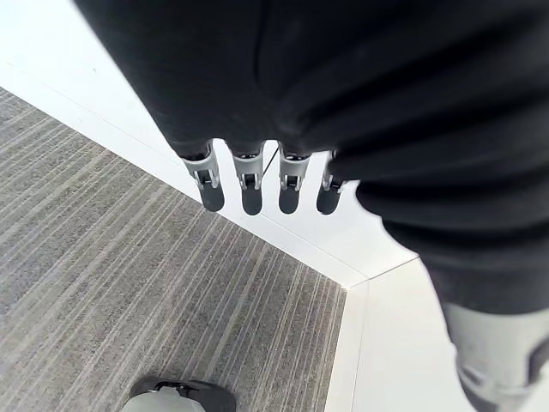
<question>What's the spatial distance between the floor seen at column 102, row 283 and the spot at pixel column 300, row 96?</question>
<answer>Straight line: 58.3 centimetres.</answer>
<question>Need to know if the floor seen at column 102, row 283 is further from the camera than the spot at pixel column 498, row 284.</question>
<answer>Yes.</answer>
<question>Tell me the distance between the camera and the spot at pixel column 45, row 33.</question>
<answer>Close to 44.9 centimetres.</answer>
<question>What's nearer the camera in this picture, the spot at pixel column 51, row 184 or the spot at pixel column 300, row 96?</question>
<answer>The spot at pixel column 300, row 96, by the look of it.</answer>
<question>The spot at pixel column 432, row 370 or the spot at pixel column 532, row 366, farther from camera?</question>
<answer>Looks like the spot at pixel column 432, row 370.</answer>
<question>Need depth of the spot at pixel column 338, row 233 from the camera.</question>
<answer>Its depth is about 62.8 centimetres.</answer>
